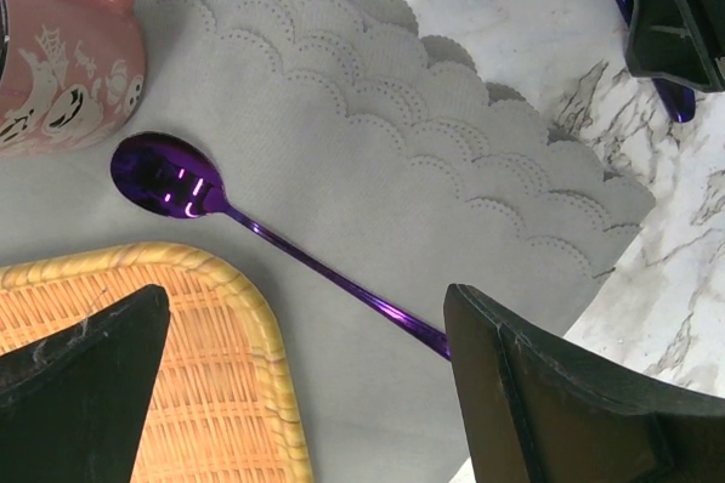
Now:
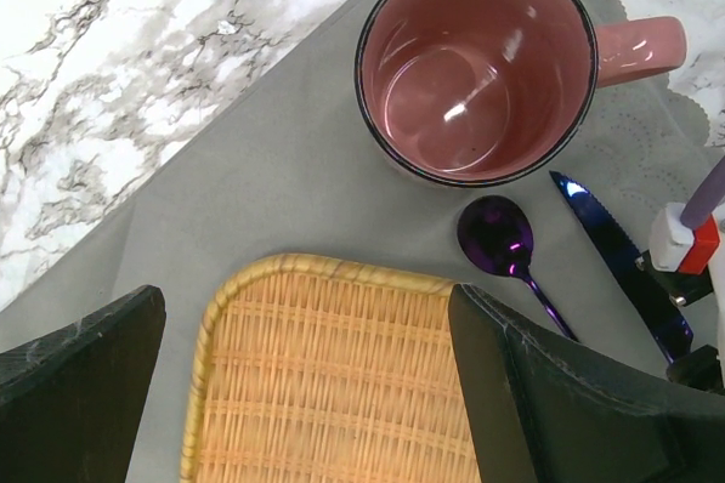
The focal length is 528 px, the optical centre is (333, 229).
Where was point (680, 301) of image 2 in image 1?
moved
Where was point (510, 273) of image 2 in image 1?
[204, 209]
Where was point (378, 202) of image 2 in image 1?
[35, 184]
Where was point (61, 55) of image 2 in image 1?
out of view
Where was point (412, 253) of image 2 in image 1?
[97, 226]
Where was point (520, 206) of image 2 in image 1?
[185, 132]
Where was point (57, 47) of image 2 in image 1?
out of view
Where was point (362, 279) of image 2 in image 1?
[36, 280]
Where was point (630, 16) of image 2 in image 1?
out of view
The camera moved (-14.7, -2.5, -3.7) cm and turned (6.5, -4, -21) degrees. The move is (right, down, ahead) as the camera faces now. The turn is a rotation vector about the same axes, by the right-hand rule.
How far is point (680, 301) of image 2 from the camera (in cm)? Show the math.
Match in image 1: it moved, so can't triangulate
Depth by eye ~ 20.2 cm
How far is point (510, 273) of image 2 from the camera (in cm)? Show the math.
Match in image 1: (204, 209)
Lens distortion: small
Corrected for the turn = (204, 209) rotated by (-6.5, 4, 21) degrees = (247, 230)
Disparity in x = 247 - 510 = -263 px
Pixels from centre = 247 - 333 = -86 px
Depth = (focal length * move right - pixels from centre * move ahead) / disparity = (528 * (-14.7) - (-86) * (-3.7)) / (-263) = (-7761.6 - 318.2) / (-263) = -8079.8 / (-263) = 30.7 cm
